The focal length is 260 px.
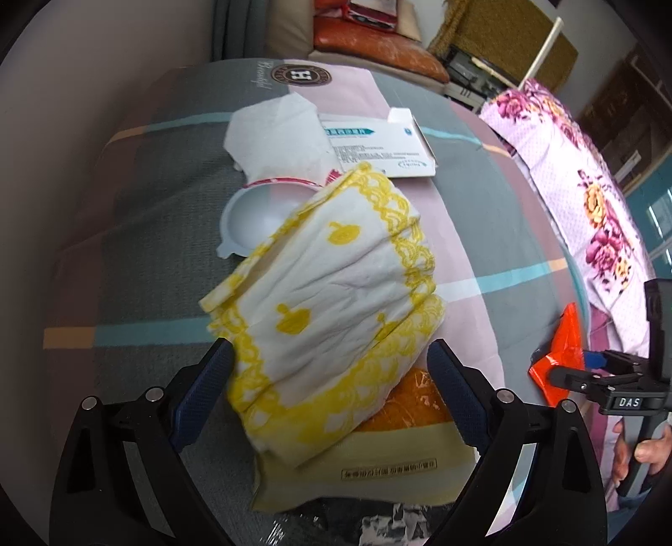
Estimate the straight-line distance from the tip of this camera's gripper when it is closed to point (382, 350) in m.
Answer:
0.029

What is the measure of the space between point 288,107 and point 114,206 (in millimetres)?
162

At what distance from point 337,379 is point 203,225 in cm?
12.8

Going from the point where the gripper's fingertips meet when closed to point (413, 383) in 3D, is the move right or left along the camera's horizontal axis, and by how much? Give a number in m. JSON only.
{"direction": "right", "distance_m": 0.044}

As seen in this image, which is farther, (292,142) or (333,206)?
(292,142)

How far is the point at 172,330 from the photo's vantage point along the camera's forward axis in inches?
5.01

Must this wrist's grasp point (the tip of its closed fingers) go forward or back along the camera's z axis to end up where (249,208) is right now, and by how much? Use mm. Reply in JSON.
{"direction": "forward", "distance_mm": 25}

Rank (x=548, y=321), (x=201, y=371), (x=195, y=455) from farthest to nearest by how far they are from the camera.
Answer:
(x=548, y=321) > (x=195, y=455) > (x=201, y=371)

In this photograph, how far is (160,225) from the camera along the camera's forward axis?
0.487 ft

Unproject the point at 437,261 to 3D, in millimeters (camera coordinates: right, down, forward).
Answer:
(86, -9, 192)

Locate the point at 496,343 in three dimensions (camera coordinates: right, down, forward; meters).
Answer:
(0.138, 0.058, 0.174)

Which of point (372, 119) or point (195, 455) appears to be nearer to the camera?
point (195, 455)

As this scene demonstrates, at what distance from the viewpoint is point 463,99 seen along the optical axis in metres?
1.135

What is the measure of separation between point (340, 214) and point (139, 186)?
0.527 feet

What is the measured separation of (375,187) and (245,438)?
15.8cm

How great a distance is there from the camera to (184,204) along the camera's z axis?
159 mm

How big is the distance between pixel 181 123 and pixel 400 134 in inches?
8.22

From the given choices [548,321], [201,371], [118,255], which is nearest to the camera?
[201,371]

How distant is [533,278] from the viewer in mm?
219

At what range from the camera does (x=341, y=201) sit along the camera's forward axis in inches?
5.34

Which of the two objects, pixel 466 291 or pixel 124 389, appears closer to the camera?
pixel 124 389

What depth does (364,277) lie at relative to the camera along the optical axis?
0.125 metres

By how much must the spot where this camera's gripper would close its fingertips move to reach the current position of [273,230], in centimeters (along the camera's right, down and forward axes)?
(-3.5, -6.3, 3.1)

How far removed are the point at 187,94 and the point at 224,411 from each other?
0.317m

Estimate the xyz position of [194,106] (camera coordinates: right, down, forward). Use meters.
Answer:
(-0.143, -0.178, 0.205)

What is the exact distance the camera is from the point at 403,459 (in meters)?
0.095

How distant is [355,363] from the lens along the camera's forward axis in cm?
11.2
